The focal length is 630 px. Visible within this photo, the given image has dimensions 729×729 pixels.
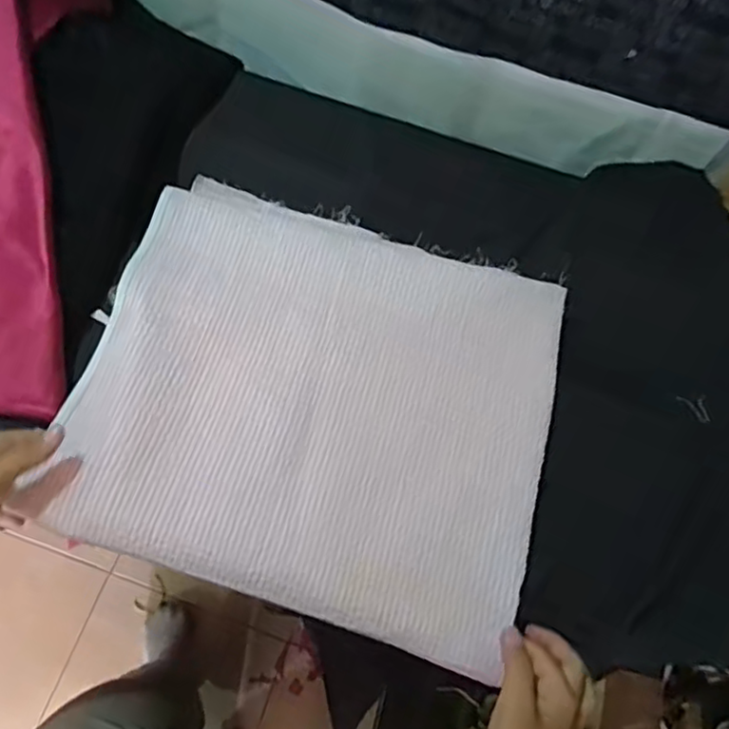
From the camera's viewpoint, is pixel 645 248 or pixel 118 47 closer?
pixel 118 47

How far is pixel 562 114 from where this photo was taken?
0.884 metres

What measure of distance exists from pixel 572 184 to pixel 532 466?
344 millimetres

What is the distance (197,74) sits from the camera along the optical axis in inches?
27.25

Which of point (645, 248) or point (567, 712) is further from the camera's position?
point (645, 248)

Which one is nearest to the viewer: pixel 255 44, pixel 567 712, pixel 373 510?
pixel 567 712

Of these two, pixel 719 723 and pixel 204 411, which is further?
pixel 719 723

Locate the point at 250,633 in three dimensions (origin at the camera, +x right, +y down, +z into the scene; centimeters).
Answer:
(-23.8, 56.5, 124.8)

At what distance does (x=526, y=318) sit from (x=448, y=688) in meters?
0.424

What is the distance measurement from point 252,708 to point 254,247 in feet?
3.300

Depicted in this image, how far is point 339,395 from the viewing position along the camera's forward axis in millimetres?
533

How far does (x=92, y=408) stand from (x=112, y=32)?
40.8 cm

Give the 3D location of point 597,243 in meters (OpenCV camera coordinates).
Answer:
(0.240, -0.121, 0.713)

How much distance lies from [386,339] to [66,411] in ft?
0.910

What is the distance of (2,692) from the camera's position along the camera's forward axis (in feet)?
3.621

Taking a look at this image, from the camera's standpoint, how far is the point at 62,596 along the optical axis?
121.3cm

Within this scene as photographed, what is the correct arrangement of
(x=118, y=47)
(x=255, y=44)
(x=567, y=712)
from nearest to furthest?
(x=567, y=712)
(x=118, y=47)
(x=255, y=44)

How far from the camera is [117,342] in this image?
1.663ft

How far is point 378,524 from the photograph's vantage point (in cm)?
48.9

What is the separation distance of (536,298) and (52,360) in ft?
1.421

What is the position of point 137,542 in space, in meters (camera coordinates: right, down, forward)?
(-0.166, 0.131, 0.435)

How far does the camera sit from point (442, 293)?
0.606m

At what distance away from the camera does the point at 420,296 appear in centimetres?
59.9
